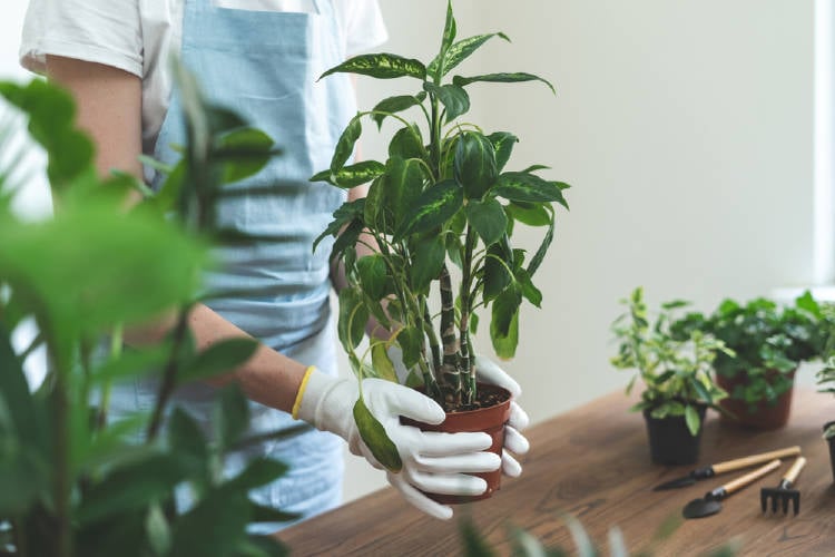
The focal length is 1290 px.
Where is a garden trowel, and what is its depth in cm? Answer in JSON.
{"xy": [727, 468], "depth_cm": 154.5}
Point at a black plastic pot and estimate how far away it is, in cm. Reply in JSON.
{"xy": [674, 439], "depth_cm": 159.4}
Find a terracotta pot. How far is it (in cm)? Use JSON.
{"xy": [470, 424], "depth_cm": 135.8}
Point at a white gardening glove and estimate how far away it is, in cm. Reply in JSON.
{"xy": [410, 441], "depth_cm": 138.6}
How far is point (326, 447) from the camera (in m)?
1.824
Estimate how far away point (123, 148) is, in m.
1.501
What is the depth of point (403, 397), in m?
1.369
